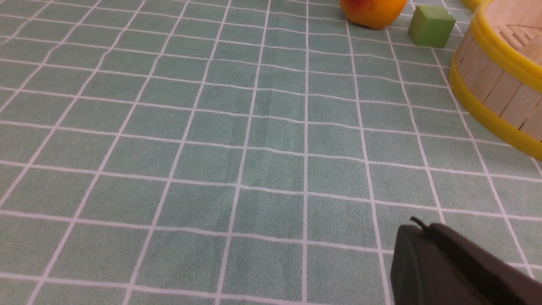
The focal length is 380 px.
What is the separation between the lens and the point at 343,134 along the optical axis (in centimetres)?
31.9

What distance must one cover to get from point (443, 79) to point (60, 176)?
14.12 inches

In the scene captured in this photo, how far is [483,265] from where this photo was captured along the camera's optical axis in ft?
0.30

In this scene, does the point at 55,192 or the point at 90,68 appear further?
the point at 90,68

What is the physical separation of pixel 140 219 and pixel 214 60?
0.19 metres

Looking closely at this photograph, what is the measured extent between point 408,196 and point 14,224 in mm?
260

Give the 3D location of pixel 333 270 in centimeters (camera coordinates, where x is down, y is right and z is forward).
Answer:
(6.8, 3.6, 23.0)

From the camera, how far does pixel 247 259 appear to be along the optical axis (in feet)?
0.76

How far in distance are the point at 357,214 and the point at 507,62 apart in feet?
0.60

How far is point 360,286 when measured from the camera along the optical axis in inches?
8.84

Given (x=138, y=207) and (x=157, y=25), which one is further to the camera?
(x=157, y=25)

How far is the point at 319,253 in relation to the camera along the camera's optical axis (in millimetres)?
238

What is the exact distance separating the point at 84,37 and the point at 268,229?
0.961 feet

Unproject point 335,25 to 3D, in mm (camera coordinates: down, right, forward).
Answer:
(-158, 74, 459)

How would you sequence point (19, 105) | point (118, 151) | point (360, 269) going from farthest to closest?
point (19, 105) > point (118, 151) > point (360, 269)

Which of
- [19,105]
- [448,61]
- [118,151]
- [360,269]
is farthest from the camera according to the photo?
[448,61]

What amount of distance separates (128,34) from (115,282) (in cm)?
28.2

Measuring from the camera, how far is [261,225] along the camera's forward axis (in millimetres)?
249

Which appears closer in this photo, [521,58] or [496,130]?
[521,58]

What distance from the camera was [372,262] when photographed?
9.31 inches

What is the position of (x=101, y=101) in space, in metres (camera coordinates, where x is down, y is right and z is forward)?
(-0.048, -0.145, 0.325)

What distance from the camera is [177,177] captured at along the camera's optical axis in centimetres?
27.2

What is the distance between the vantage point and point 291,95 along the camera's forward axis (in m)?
0.35
